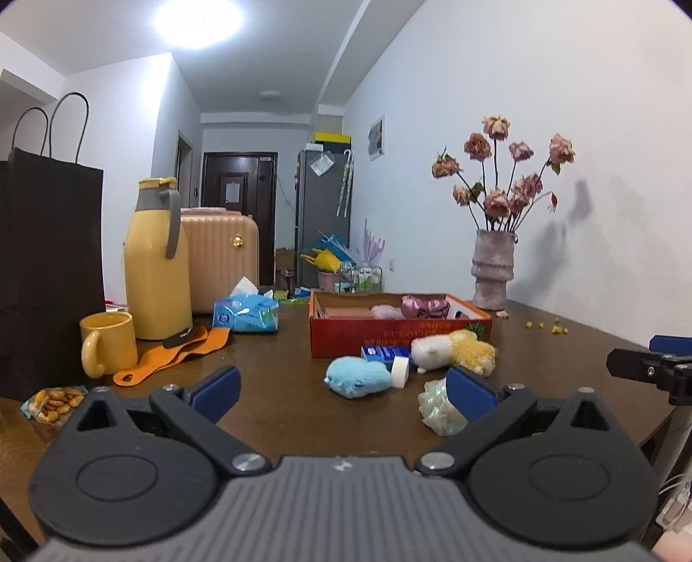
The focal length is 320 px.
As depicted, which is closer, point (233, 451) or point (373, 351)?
point (233, 451)

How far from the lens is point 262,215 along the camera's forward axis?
4764 mm

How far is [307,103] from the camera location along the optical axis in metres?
3.88

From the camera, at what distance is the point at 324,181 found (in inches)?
126.89

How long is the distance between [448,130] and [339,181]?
1.93 m

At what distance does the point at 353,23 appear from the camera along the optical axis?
1.92m

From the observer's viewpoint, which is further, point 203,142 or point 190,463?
point 203,142

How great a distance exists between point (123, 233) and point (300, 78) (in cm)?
251.7

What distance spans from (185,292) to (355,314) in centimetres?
35.7

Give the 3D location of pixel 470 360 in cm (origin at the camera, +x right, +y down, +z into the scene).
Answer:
(18.5, 10.6, 44.3)

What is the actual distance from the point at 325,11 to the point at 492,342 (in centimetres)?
260.1

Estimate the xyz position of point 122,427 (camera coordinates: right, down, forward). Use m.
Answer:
(-0.057, 0.036, 0.063)

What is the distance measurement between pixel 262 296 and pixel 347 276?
1.86 metres

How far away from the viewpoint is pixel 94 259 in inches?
17.07

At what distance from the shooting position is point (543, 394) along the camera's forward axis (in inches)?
15.30

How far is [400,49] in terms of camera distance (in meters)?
1.89

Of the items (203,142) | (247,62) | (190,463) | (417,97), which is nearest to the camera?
(190,463)

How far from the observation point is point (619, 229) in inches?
24.30

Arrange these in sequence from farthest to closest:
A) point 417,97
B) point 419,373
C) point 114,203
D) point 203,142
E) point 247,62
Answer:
point 203,142
point 247,62
point 114,203
point 417,97
point 419,373

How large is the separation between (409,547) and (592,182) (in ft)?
3.33

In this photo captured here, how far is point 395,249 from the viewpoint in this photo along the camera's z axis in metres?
2.23

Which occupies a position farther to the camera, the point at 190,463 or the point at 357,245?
the point at 357,245

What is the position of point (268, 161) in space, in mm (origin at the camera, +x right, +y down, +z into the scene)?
(-1181, -1956, 4632)
